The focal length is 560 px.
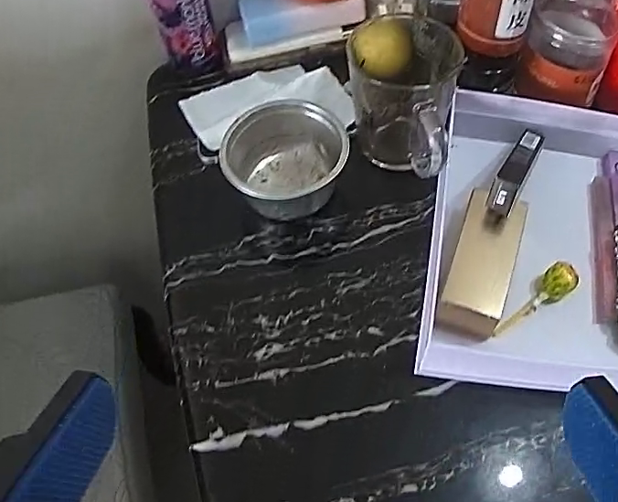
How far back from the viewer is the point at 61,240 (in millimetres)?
778

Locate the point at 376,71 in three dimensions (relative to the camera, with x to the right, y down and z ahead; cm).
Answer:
(6.0, -16.1, 48.6)

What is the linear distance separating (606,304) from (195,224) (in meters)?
0.333

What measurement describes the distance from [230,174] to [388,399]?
0.197 metres

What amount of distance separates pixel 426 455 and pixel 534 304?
0.134 m

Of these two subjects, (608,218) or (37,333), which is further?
(37,333)

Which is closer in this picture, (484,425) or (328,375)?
(484,425)

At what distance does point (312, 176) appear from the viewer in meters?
0.465

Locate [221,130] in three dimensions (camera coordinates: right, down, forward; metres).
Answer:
(-0.078, -0.107, 0.488)

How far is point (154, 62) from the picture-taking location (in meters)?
0.569

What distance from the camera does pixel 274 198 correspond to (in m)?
0.399

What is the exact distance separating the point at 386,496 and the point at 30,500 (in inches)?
11.94

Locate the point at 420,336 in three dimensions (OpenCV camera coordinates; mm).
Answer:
(74, 57, 364)

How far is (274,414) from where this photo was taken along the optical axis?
1.231ft

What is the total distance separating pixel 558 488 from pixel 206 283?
0.981ft

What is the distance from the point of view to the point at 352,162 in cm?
47.8

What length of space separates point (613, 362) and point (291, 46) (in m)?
0.400

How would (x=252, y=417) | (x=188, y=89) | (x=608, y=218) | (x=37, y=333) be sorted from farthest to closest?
(x=37, y=333), (x=188, y=89), (x=608, y=218), (x=252, y=417)

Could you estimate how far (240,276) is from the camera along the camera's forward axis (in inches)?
16.92

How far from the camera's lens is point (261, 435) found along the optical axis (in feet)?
1.208

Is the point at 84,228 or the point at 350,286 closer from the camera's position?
the point at 350,286

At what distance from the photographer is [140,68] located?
57.1cm

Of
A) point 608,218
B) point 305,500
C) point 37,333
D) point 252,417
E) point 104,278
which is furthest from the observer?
point 104,278
